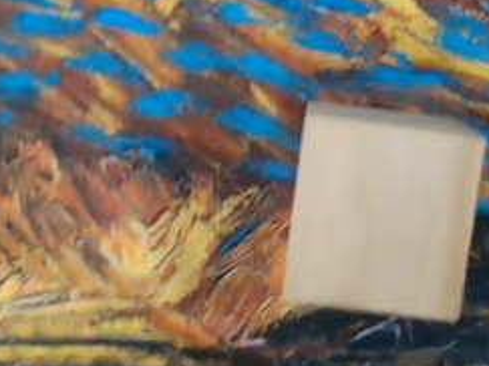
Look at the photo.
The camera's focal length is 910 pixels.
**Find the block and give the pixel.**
(383, 210)

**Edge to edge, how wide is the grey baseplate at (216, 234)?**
not in the image

